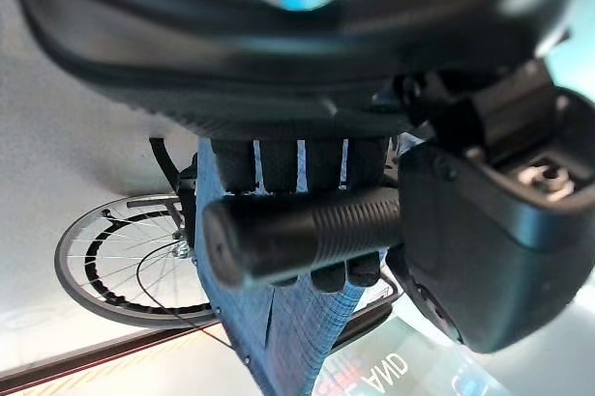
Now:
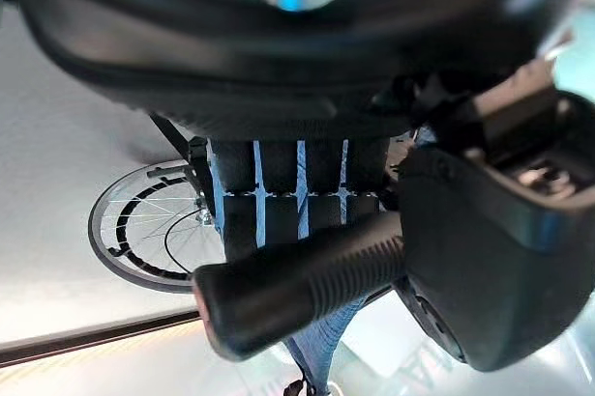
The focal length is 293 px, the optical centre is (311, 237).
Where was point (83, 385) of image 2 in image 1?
[132, 361]
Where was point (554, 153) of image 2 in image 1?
on the gripper
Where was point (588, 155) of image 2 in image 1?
on the gripper
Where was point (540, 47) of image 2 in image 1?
on the gripper
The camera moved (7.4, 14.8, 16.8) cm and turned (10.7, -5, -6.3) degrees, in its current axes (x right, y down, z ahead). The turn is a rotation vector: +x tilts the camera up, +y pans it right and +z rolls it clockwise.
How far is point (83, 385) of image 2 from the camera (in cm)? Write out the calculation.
In image 1: (132, 361)
Lens distortion: small
Without the rotation = (132, 361) rotated by (-10.7, 5, 6.3) degrees = (135, 402)
Shift in x = 135 - 83 = 52 px
Pixels from centre = 135 - 311 = -176 px
Depth = (focal length × move right - pixels from centre × move ahead) / shift = (293 × 7.4 - (-176) × 16.8) / 52 = (2168.2 - (-2956.8)) / 52 = 5125 / 52 = 98.6 cm
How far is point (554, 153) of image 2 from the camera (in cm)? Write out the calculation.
In image 1: it moves with the camera, so can't triangulate
Depth ≈ 5.3 cm
